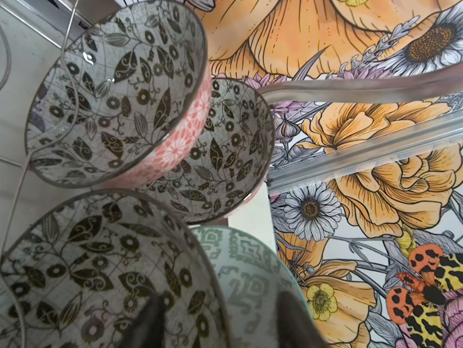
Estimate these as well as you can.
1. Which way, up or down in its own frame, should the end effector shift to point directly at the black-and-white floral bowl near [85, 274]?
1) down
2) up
1) down
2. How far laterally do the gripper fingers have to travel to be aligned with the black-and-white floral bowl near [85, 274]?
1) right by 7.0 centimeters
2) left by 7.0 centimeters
2) left by 7.0 centimeters
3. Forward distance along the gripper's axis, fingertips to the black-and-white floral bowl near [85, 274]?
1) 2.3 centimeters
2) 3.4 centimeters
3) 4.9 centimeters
2) 3.4 centimeters
